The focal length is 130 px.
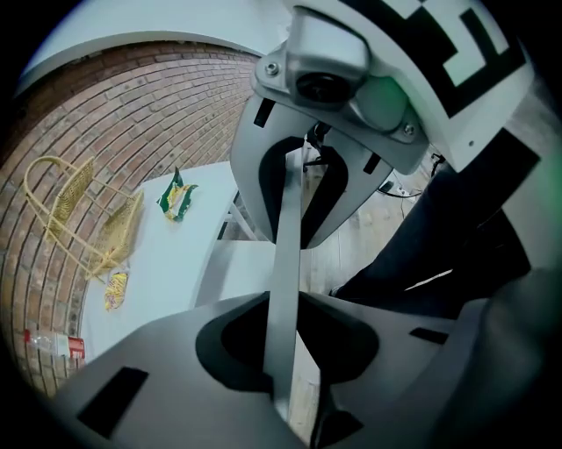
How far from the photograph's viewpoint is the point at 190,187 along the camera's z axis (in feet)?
0.766

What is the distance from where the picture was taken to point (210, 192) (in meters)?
0.280

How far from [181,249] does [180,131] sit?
2.798ft

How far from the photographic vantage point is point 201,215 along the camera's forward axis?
0.248 metres

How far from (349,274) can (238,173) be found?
92.4 centimetres

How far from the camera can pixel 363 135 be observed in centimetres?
7.1

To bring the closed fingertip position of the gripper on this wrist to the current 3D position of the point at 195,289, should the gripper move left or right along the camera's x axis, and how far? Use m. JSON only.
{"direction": "left", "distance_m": 0.143}

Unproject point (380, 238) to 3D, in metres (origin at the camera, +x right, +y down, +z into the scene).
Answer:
(0.760, 0.084, 0.894)

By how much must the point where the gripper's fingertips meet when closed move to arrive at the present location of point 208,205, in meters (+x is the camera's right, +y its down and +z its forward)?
(-0.165, -0.099, 0.148)

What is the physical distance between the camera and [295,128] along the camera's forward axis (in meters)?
0.080

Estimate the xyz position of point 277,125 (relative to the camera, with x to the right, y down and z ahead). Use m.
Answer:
(-0.003, -0.072, 0.081)

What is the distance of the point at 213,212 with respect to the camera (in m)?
0.246

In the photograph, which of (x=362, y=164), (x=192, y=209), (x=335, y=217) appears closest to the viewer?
(x=362, y=164)

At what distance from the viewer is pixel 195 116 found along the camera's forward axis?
0.654 metres

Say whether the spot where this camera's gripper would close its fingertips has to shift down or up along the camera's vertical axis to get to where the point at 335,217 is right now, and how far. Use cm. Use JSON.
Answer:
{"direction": "up", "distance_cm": 6.2}

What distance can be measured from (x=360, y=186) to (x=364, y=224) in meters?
1.062

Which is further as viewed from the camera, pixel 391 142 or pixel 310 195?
pixel 310 195

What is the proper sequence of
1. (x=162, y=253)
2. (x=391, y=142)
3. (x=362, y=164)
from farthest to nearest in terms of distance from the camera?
(x=162, y=253)
(x=362, y=164)
(x=391, y=142)

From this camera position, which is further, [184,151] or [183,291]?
[184,151]

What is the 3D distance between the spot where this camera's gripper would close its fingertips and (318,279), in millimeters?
798

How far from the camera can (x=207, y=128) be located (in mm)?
797

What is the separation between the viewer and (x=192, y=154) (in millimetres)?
726

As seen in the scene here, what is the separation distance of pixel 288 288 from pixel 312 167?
157.5 centimetres

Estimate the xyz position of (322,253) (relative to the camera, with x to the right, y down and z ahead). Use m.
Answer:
(0.282, 0.182, 0.905)

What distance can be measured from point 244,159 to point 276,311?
0.353ft

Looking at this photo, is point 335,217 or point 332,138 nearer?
point 332,138

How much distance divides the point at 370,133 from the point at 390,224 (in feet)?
3.973
